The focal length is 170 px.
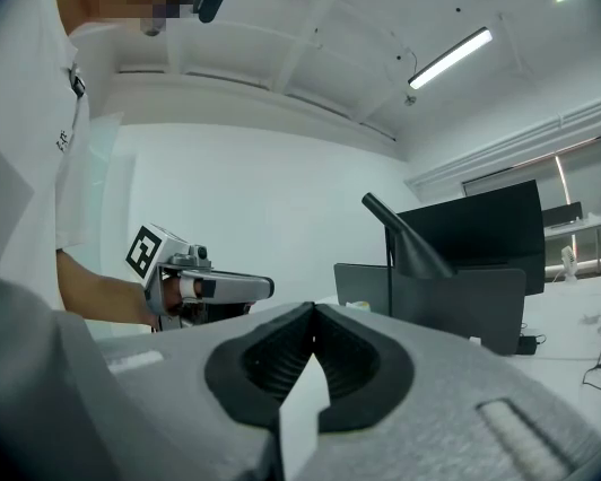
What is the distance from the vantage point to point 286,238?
169.8 centimetres

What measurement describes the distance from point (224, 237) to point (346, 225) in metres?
1.374

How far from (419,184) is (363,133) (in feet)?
4.937

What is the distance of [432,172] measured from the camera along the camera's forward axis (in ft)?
7.801

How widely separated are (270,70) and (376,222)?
2658mm

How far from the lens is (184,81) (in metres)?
1.296

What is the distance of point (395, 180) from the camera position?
2668 millimetres

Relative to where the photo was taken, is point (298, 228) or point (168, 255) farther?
point (298, 228)

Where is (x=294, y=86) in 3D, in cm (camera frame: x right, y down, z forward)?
(-12.7, -234.2, 200.4)

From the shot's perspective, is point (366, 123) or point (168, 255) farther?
point (366, 123)

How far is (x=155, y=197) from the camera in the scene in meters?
1.210

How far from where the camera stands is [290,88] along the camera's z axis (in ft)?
6.628

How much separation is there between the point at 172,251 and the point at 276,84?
266.0 cm

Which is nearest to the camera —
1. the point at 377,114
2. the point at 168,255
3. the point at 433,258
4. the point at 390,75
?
the point at 168,255

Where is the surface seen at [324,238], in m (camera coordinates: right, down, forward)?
(0.269, -0.017, 1.883)

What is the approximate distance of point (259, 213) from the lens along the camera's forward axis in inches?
63.30

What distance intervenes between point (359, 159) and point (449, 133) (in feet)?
6.075

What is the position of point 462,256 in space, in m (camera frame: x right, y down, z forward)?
(0.594, 0.077, 0.483)

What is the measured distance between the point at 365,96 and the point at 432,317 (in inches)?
127.59

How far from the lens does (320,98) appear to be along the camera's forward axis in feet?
7.310

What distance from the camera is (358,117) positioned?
8.091 ft

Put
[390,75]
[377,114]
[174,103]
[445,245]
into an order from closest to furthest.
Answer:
[445,245] < [174,103] < [390,75] < [377,114]
